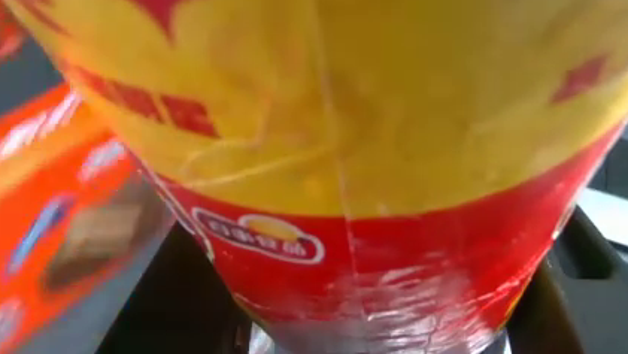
In this image, the depth of point (610, 314) is roughly 7.2 centimetres.
In this image, the depth of point (470, 314) is roughly 7.5 centimetres.
In this image, the depth of point (102, 151) is roughly 22.6 centimetres.
